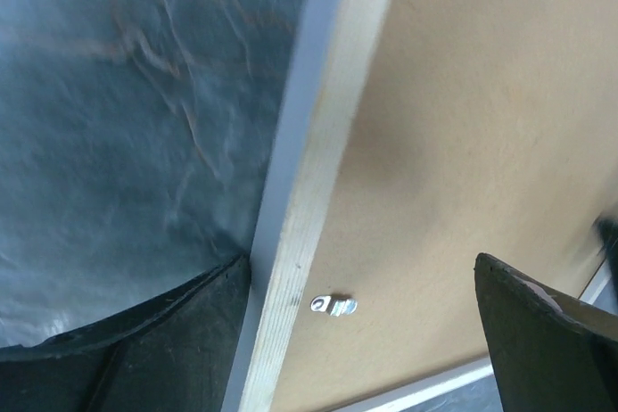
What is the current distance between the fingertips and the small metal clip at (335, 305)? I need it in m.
The small metal clip at (335, 305) sits 0.045 m from the gripper's fingertips.

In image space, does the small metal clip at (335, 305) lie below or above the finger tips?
In the image, the small metal clip at (335, 305) is below the finger tips.

